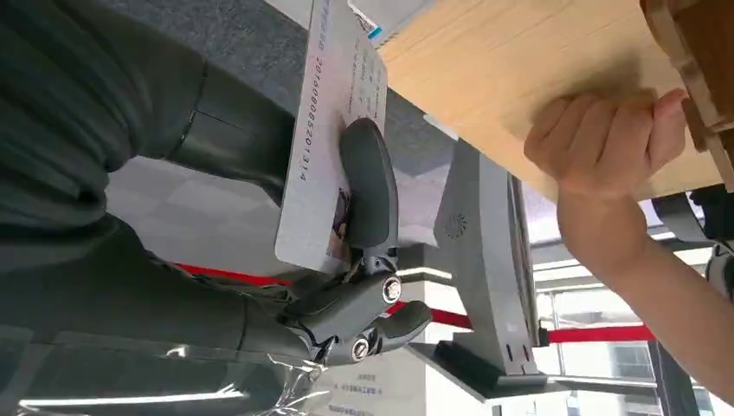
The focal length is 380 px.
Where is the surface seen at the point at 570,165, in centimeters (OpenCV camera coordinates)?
(16.0, -3.6, 29.4)

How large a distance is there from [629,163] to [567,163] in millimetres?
41

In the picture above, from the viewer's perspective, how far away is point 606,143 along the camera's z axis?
0.278m

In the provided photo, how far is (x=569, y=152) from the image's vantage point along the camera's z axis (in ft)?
0.967

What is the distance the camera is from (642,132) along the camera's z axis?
260 mm

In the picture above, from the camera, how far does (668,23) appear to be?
0.104 m

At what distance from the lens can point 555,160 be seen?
0.305 meters

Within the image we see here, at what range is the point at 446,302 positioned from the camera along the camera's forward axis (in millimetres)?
3466

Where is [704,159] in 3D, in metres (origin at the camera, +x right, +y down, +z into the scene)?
(0.344, -0.052, 0.379)

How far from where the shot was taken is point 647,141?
267 mm

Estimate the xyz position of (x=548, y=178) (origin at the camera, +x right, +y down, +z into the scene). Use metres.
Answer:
(0.205, -0.036, 0.423)

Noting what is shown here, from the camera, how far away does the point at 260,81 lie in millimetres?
1491

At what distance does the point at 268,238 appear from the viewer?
3346 mm
